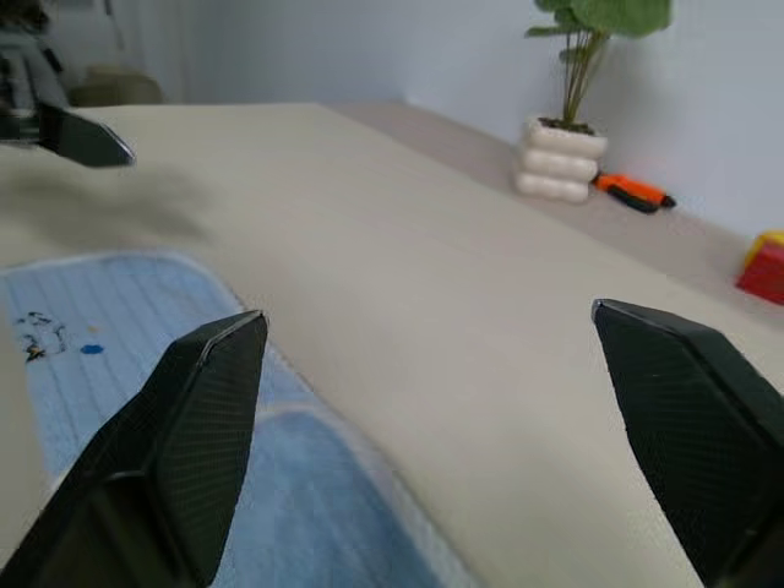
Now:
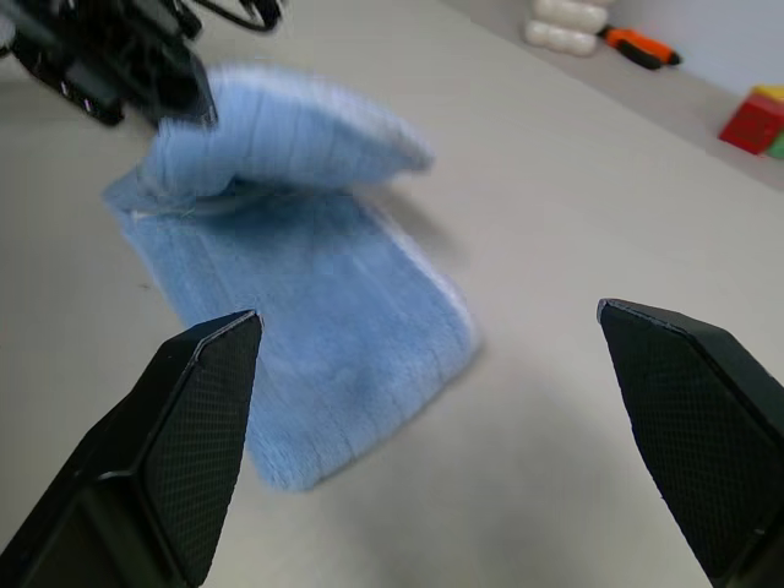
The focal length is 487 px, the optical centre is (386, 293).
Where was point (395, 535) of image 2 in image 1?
out of view
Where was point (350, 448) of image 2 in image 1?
out of view
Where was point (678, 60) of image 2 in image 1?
[672, 203]
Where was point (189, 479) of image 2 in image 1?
on the gripper
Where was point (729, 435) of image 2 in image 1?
on the gripper
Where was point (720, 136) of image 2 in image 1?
[738, 285]
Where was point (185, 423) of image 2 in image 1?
on the gripper
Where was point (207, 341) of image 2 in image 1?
on the gripper
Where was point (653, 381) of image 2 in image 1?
on the gripper
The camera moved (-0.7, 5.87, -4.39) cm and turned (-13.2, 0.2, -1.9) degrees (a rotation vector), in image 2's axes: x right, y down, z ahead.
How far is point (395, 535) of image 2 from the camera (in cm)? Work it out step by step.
In image 1: out of view, so can't triangulate
Depth by eye ≈ 16.8 cm
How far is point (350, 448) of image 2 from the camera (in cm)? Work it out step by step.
In image 1: out of view, so can't triangulate
Depth by eye ≈ 18.3 cm
